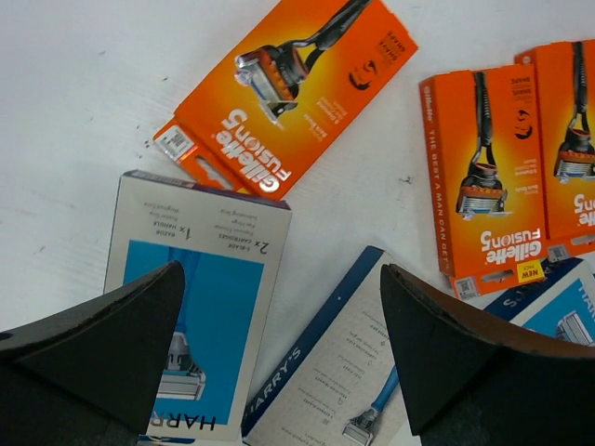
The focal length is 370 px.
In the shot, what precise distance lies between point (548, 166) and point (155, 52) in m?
0.347

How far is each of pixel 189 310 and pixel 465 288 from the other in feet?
0.787

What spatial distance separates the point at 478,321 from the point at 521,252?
11.57 inches

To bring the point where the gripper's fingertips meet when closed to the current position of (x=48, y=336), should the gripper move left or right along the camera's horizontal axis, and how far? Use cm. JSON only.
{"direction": "left", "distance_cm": 4.6}

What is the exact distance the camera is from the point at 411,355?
0.110 meters

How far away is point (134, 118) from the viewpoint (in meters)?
0.274

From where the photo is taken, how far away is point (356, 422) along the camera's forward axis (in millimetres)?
302

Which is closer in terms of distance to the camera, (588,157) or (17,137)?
(17,137)

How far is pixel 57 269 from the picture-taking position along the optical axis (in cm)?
27.4

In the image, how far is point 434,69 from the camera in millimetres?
320

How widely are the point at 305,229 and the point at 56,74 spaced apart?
218 mm

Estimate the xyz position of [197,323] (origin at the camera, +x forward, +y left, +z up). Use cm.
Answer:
(25.7, 6.9, -6.8)

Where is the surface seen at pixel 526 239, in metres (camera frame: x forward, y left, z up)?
(0.331, -0.211, -0.011)

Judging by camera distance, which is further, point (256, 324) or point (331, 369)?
point (331, 369)

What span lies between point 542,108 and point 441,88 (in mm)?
102

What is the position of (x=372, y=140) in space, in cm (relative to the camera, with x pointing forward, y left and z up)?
(31.5, -6.6, 7.5)

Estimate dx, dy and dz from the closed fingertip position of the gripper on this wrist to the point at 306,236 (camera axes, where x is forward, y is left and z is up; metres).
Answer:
(0.162, -0.014, 0.009)

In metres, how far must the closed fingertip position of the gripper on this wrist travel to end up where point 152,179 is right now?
0.127

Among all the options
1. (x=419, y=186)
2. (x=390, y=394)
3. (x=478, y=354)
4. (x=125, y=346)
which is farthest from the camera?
(x=419, y=186)

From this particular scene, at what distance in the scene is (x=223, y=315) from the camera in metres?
0.259

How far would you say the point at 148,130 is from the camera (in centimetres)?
27.7

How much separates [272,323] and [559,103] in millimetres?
320

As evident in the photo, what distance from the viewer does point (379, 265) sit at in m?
0.293

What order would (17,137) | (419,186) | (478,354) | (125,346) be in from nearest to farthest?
(478,354), (125,346), (17,137), (419,186)

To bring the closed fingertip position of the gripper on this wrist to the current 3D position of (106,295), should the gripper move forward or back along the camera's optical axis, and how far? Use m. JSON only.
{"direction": "back", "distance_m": 0.045}

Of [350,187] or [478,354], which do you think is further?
[350,187]

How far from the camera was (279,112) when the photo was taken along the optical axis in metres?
0.273
